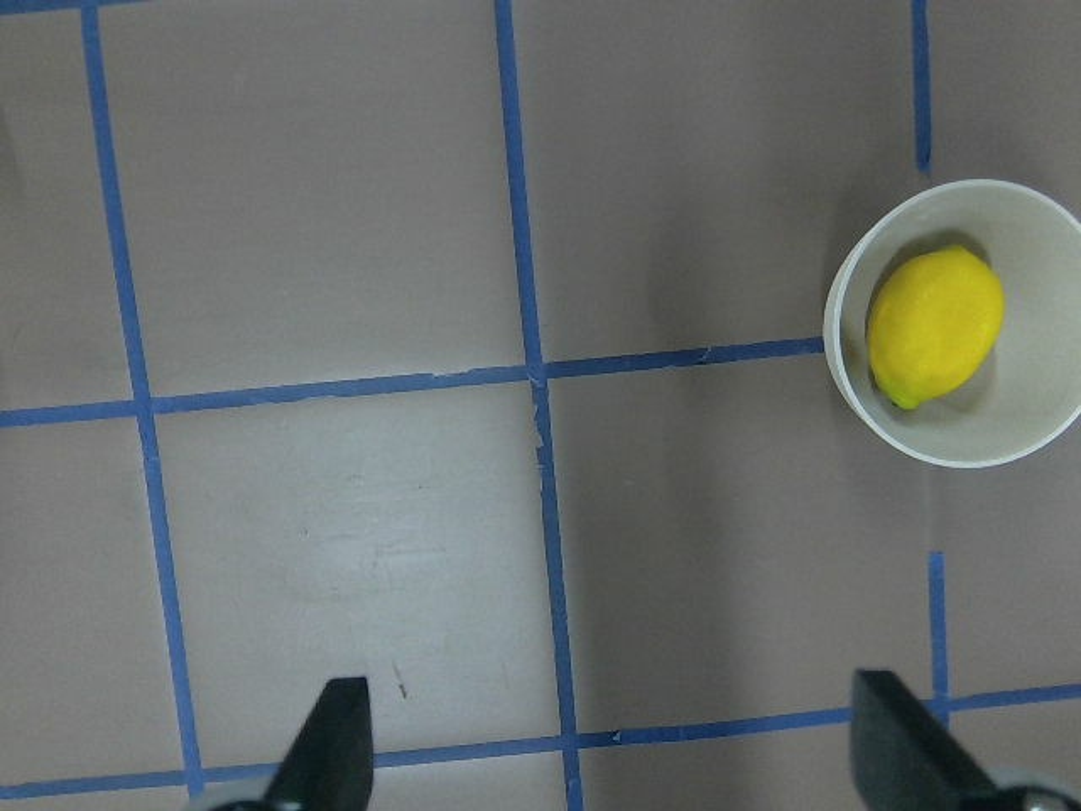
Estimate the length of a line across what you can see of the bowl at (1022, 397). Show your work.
Actual size ≈ 15.1 cm
Edge pixels: (952, 183), (952, 467)
Size in the image = 467 - 183 = 284 px
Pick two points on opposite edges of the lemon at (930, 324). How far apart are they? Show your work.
Actual size ≈ 6.8 cm
Edge pixels: (887, 280), (975, 369)
Size in the image = √((975 - 887)² + (369 - 280)²) = 125 px
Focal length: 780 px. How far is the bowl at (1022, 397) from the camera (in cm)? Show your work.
Depth = focal length · actual size / size in the image = 780 · 15.1 / 284 = 41.5 cm
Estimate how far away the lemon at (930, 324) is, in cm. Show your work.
Depth = focal length · actual size / size in the image = 780 · 6.8 / 125 = 42.4 cm
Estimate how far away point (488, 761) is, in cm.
50.5
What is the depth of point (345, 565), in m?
0.489
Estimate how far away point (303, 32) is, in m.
0.454
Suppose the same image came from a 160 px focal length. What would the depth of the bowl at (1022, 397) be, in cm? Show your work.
Depth = focal length · actual size / size in the image = 160 · 15.1 / 284 = 8.5 cm
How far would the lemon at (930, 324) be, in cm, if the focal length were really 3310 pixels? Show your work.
Depth = focal length · actual size / size in the image = 3310 · 6.8 / 125 = 180.1 cm
